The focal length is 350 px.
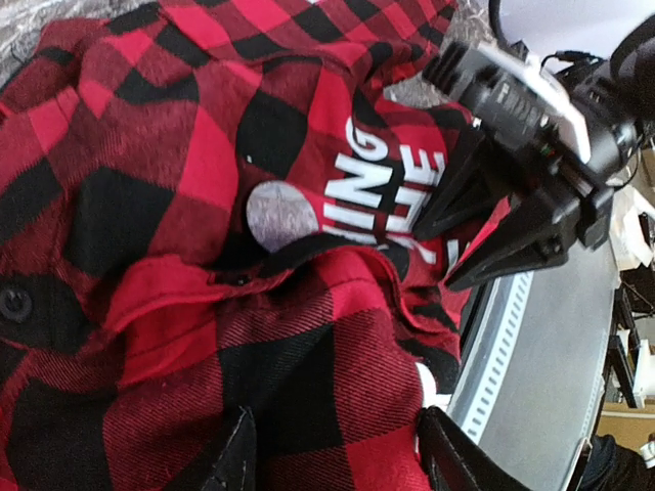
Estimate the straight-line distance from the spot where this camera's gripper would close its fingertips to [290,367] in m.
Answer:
0.023

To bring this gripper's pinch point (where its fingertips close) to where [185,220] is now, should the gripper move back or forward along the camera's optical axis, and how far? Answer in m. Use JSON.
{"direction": "forward", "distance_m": 0.031}

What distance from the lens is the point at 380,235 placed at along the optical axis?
8.57 inches

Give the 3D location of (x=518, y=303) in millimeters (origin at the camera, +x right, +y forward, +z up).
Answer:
(215, 341, -65)

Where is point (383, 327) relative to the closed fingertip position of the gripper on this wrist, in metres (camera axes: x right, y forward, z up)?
(0.015, 0.003, 0.031)

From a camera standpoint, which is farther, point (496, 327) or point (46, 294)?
point (496, 327)

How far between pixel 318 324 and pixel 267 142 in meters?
0.114

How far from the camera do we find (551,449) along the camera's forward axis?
37.0 cm

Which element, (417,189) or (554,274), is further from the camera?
(554,274)

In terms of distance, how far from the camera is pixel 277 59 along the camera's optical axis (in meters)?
0.183

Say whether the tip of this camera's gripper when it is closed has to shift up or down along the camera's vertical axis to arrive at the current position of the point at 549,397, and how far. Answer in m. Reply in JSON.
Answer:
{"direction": "down", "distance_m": 0.150}

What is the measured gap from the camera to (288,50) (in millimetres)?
226

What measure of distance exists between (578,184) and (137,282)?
192mm

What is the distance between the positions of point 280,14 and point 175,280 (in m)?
0.238

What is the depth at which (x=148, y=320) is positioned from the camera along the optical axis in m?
0.100

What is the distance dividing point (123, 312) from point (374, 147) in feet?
0.535

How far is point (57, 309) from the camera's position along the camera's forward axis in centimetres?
9.3

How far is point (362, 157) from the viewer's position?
200 millimetres

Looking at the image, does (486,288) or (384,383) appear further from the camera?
(486,288)

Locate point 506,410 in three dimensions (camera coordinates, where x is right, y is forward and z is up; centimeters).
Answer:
(19.7, 31.3, -17.9)

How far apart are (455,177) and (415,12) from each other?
0.842ft

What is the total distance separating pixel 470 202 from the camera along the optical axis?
0.206 m

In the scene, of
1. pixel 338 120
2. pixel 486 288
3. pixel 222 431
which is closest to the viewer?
pixel 222 431

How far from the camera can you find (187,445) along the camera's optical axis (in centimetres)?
8.3

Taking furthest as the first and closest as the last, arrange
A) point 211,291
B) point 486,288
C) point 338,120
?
point 486,288 > point 338,120 > point 211,291

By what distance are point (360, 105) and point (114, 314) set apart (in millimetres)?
206

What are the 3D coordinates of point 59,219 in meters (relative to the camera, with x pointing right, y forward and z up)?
(-0.084, 0.091, 0.008)
